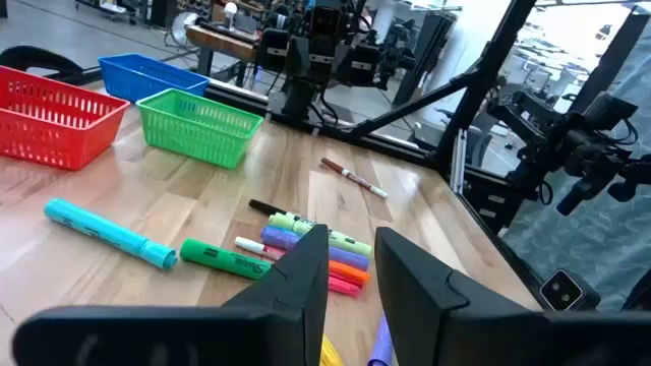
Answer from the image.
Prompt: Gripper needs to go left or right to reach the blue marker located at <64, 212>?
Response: left

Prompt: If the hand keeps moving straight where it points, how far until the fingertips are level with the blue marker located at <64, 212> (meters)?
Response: 0.165 meters

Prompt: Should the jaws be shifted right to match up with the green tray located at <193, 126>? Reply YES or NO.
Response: NO

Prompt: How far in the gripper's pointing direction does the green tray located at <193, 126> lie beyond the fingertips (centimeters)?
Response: 34.5 centimeters

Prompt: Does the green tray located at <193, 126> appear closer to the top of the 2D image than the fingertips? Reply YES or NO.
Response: YES

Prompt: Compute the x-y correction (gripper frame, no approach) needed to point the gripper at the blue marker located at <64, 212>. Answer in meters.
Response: 0.243 meters to the left; 0.065 meters down

